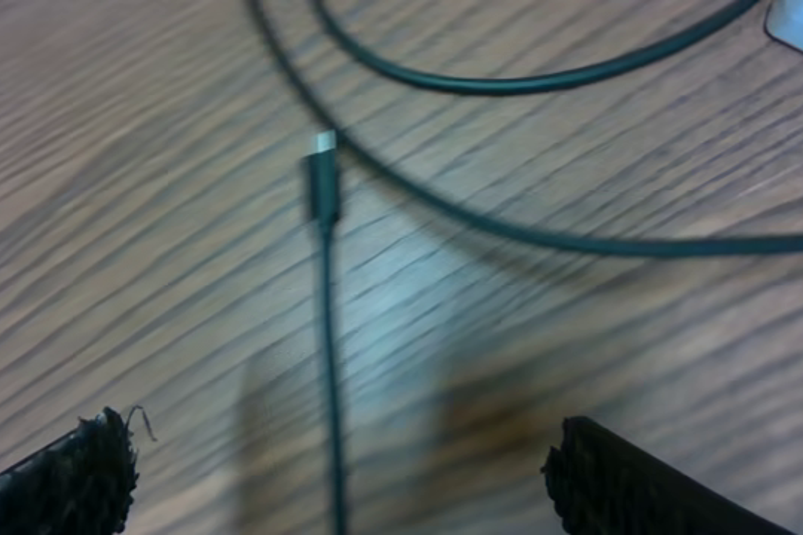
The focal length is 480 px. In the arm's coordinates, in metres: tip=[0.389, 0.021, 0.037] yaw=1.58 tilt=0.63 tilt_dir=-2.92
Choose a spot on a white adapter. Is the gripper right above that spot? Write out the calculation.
White adapter: at (799, 24)
Where the gripper would land: (378, 414)
Error right in the picture ≈ 0.116 m
Error up in the picture ≈ 0.105 m
Picture right, in the arm's axes = (cos(yaw), sin(yaw)) = (cos(1.58), sin(1.58)) = (-0.009, 1.000)
Picture up, in the arm's axes = (-sin(yaw), cos(yaw)) = (-1.000, -0.009)
Move = error right * picture right + error up * picture up = 0.116 * (-0.009, 1.000) + 0.105 * (-1.000, -0.009) = (-0.106, 0.115) m
Target = tip + move = (0.389, 0.021) + (-0.106, 0.115) = (0.283, 0.136) m
Distance to move = sqrt((-0.106)^2 + 0.115^2) = 0.156 m
Lined up (within 0.02 m)? 0.156 >= 0.02, so no
